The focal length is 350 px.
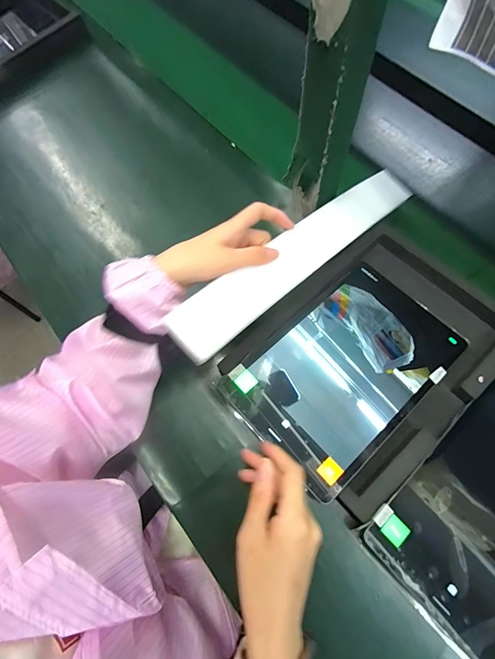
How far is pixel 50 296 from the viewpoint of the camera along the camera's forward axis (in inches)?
20.48

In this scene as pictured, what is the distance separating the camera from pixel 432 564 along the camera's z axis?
12.84 inches

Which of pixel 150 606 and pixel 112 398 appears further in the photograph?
pixel 112 398

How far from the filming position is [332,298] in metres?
0.43

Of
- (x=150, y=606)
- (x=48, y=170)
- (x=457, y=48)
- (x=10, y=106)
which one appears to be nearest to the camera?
(x=457, y=48)

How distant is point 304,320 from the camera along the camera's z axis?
1.390 feet

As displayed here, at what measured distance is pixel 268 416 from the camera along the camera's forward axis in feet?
1.25

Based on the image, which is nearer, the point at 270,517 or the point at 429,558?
the point at 270,517

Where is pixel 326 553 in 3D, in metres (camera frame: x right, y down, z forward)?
(0.086, 0.243, 0.378)

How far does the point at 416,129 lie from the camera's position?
0.56 metres

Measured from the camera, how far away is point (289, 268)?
359 mm

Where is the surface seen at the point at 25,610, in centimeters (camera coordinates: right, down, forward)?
(-12.3, 15.6, 19.3)

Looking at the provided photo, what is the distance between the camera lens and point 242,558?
10.47 inches

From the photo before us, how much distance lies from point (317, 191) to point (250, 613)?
1.329 feet

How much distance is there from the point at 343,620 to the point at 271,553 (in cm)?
17.3

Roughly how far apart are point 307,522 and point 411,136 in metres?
0.58

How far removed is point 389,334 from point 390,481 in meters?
0.16

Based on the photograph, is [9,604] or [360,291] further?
[360,291]

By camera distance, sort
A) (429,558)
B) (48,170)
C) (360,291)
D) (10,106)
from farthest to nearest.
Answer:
(10,106)
(48,170)
(360,291)
(429,558)

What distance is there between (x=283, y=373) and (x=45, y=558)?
0.867 feet

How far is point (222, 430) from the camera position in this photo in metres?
0.41

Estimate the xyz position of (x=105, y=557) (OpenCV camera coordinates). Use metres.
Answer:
(-0.111, 0.178, 0.271)

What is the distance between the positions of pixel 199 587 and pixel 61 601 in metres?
0.27
